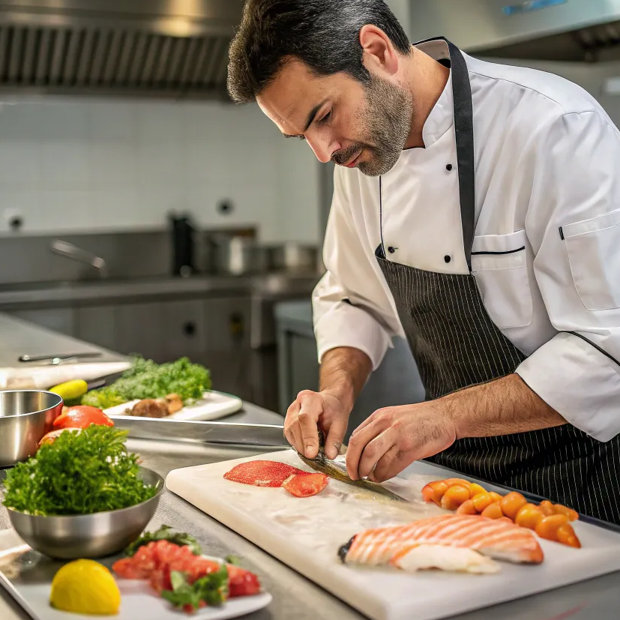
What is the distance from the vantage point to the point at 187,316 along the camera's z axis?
4.94m

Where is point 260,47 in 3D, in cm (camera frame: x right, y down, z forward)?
(-8, -41, 145)

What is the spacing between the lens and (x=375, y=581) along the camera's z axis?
102cm

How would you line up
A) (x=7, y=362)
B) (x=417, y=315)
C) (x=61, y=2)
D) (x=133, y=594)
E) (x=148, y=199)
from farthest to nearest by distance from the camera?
(x=148, y=199), (x=61, y=2), (x=7, y=362), (x=417, y=315), (x=133, y=594)

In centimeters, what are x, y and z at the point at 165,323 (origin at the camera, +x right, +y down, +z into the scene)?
(-76, 7, 488)

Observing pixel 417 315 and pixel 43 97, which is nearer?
pixel 417 315

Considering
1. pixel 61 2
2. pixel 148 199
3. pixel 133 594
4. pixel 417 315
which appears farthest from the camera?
pixel 148 199

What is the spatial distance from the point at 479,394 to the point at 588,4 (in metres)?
1.81

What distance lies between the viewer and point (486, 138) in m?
1.64

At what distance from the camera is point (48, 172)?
511 centimetres

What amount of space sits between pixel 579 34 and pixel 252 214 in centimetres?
288

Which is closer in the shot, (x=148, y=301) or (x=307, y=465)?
(x=307, y=465)

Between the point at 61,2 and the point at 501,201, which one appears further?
the point at 61,2

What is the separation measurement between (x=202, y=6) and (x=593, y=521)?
399 cm

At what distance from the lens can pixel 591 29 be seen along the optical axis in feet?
10.3

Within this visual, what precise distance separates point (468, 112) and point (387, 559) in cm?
89

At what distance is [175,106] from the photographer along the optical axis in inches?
213

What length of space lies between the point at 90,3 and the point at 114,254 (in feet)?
4.65

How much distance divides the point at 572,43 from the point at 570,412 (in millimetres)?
2159

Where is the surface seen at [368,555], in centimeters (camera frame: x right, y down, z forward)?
(7, 28, 106)

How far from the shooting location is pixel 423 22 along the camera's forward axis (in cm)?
351

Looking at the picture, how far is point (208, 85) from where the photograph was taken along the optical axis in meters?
5.25

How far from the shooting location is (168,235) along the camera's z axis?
5.37m
